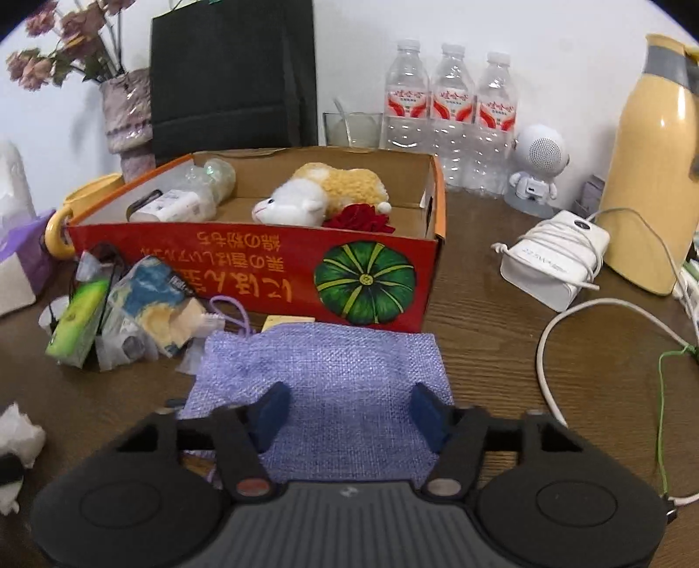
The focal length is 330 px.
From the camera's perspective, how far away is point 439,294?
9.41 inches

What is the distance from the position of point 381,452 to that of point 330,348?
0.060 meters

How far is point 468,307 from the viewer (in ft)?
0.749

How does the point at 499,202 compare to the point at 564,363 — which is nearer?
the point at 564,363

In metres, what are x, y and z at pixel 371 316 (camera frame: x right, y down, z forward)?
(0.013, 0.001, 0.198)

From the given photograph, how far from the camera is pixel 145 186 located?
30.4 cm

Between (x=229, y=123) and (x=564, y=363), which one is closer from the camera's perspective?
(x=564, y=363)

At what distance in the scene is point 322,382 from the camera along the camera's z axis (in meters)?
0.156

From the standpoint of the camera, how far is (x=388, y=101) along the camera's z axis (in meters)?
0.366

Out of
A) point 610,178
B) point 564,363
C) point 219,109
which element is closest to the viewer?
point 564,363

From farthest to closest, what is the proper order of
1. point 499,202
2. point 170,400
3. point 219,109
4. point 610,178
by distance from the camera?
point 499,202, point 219,109, point 610,178, point 170,400

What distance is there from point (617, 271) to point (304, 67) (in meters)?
0.477

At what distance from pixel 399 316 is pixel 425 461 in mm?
89

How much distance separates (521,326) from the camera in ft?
0.696

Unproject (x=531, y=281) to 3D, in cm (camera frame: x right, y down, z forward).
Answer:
(14.8, -2.8, 23.5)

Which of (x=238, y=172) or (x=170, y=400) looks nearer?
(x=170, y=400)

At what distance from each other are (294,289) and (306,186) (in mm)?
139

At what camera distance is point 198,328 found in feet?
0.624

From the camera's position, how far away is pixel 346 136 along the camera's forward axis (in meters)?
0.432

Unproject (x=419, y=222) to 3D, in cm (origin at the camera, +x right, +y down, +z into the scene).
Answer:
(7.4, -10.0, 33.7)

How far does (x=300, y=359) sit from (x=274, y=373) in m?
0.015

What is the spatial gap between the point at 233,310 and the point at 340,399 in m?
0.107

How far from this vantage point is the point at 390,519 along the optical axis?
4.7 centimetres
